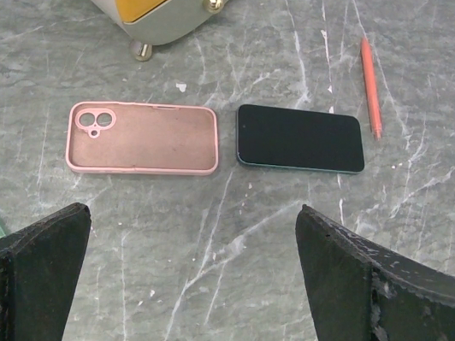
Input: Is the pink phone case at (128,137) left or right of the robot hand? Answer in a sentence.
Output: The lateral correction needed for the pink phone case at (128,137) is to the left.
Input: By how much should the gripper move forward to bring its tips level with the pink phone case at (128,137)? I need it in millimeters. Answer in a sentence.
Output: Measured along the approach axis, the fingertips are short of the pink phone case at (128,137) by 186 millimeters.
